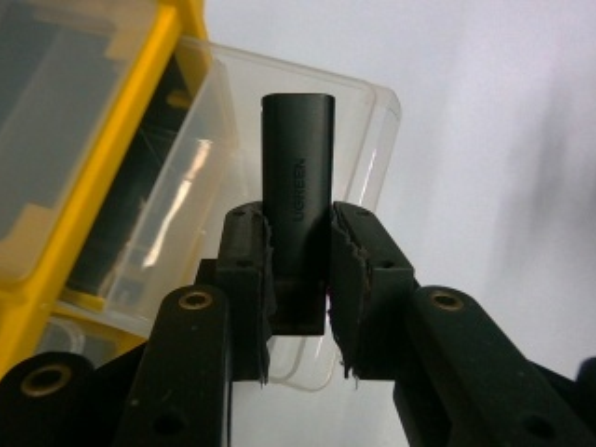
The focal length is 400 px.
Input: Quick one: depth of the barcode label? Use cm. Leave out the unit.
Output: not in the image
Input: Estimate the distance that separates the surface at 297,198 and the white tabletop @ 535,140. Use cm. Leave out the unit.
Output: 24.7
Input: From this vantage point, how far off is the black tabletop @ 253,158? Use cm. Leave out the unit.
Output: not in frame
Input: Given the surface at 453,261 and the surface at 380,243, return the one farther from the camera.
Output: surface at 453,261
Input: Give a pixel on a yellow organiser, and its distance along the optical axis in cm.
Output: 110,159, 13.9 cm
Input: i need the depth for the surface at 118,73
Use cm. Leave out the unit.
Output: 14.3
Input: If I'm looking through this camera, how far away is the small black adapter? Use cm. Leave out the unit.
Output: 8.9
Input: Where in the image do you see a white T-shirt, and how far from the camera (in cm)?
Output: not found
